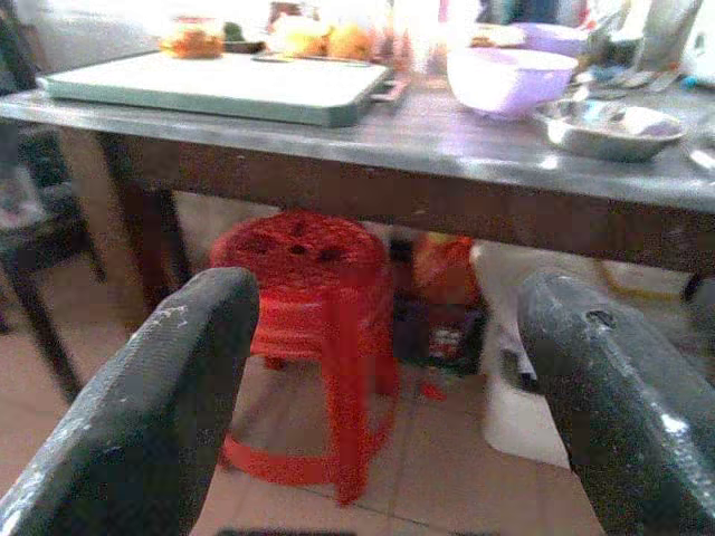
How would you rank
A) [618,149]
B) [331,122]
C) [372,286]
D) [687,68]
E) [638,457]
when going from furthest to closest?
[687,68] → [372,286] → [331,122] → [618,149] → [638,457]

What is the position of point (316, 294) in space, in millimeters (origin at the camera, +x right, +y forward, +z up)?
(-63, 664, -40)

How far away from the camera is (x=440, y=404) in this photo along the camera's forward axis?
1075 mm

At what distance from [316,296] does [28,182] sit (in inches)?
25.20

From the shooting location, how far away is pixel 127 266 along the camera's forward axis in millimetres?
661

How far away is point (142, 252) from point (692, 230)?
26.34 inches

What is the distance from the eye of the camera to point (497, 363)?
2.917ft

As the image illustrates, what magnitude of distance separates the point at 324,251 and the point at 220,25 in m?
0.381

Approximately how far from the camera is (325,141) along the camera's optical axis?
0.437 metres

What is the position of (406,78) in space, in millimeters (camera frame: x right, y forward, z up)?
(71, 693, 287)

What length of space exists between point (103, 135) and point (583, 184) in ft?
1.716

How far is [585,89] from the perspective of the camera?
66.4 centimetres

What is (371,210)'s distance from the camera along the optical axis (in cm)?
49.5

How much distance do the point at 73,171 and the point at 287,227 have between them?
0.333 meters

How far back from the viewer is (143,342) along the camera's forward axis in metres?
0.067

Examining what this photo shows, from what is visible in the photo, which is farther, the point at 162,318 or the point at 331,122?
the point at 331,122

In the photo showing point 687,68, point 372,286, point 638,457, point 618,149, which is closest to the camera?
point 638,457

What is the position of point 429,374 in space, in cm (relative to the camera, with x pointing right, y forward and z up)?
(17.6, 114.7, -27.3)

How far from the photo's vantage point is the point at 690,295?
965 millimetres

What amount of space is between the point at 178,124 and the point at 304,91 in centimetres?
14.3

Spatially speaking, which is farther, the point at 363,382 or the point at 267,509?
the point at 267,509

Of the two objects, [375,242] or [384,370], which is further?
[384,370]

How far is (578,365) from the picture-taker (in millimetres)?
75
